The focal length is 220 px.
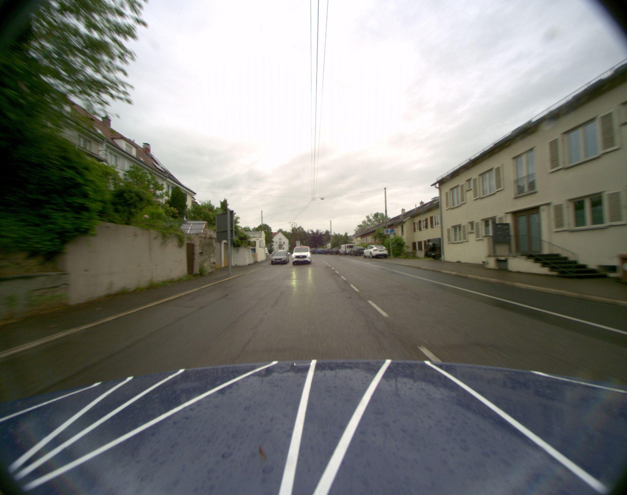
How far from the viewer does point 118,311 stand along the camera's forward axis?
21.2 ft

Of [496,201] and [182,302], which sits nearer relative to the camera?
[182,302]

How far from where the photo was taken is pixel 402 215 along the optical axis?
42.8 m

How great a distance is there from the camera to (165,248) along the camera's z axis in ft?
35.3

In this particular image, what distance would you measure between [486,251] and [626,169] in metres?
5.27

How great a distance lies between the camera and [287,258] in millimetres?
26255

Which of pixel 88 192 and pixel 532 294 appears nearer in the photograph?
pixel 88 192

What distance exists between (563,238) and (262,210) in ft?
158

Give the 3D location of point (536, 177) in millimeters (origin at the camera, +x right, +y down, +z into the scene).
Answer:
(10367, -3387, 10304)

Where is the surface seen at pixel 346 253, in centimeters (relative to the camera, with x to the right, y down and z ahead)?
(567, 57, 3986)

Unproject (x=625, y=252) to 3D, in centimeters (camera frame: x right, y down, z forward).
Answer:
(1052, 10, 745)

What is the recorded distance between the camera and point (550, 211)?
974cm

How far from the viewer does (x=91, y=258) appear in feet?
23.5

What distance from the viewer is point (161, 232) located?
11154mm

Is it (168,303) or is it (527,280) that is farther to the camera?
(527,280)

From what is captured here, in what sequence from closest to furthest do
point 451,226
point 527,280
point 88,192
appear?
1. point 88,192
2. point 527,280
3. point 451,226

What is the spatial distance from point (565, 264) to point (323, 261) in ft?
67.7

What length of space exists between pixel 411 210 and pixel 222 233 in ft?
125

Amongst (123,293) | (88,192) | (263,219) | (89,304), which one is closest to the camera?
(88,192)

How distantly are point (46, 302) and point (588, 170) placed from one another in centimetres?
1837

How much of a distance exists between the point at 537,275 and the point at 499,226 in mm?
3303

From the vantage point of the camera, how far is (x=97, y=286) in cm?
737

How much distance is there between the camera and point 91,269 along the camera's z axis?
7.18 metres
